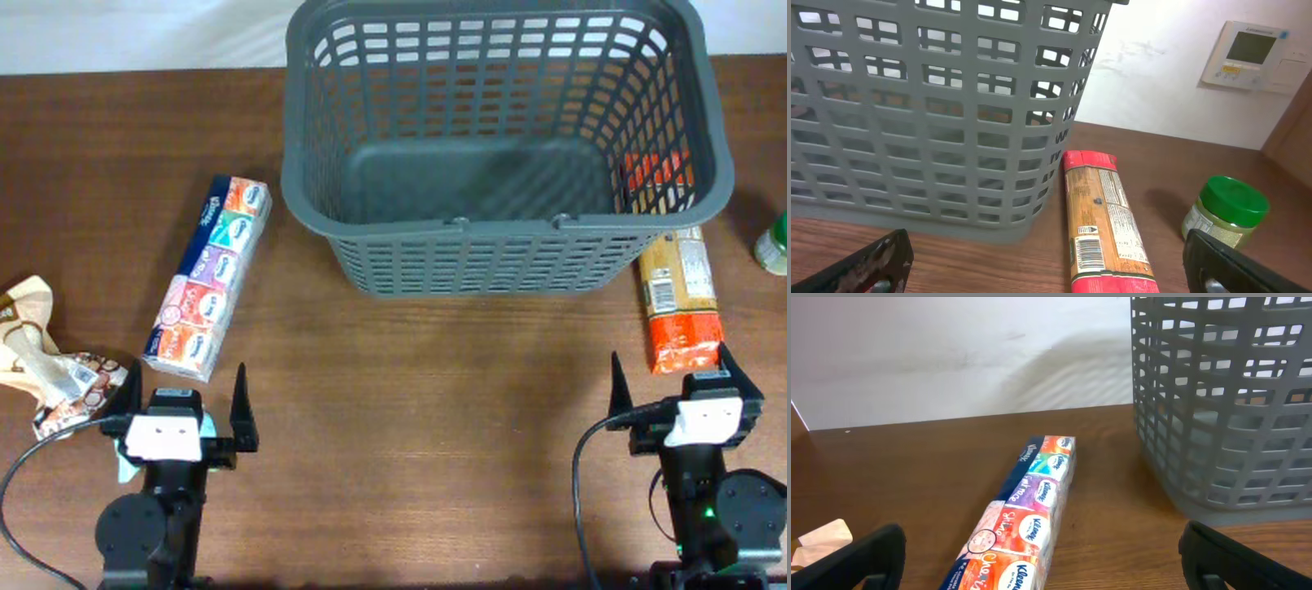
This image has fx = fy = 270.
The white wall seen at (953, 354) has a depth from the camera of 54.8 cm.
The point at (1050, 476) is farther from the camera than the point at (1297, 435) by 9.3 cm.
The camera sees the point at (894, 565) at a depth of 8.1 cm.
